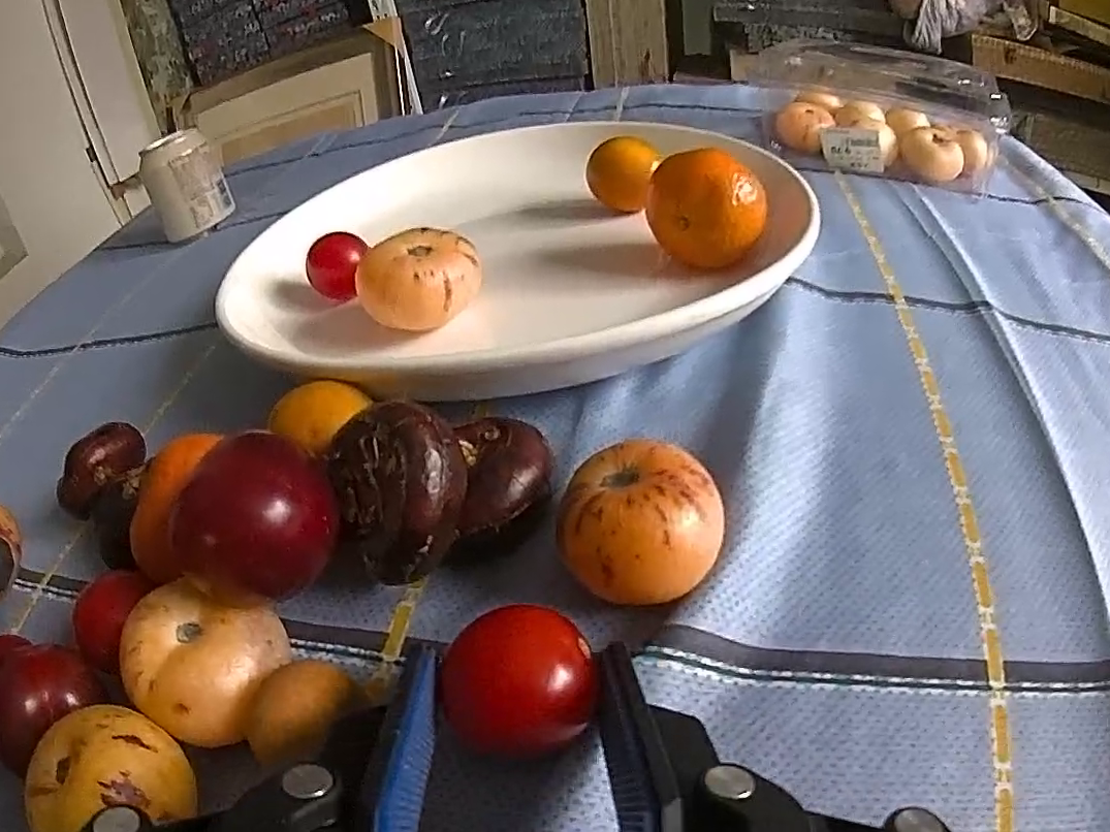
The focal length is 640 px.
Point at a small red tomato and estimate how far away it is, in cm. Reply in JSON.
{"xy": [515, 676], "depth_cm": 11.3}
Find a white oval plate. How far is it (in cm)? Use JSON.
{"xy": [578, 299], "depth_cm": 23.6}
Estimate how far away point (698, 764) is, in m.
0.083
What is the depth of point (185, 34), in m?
1.171
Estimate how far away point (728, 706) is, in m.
0.127
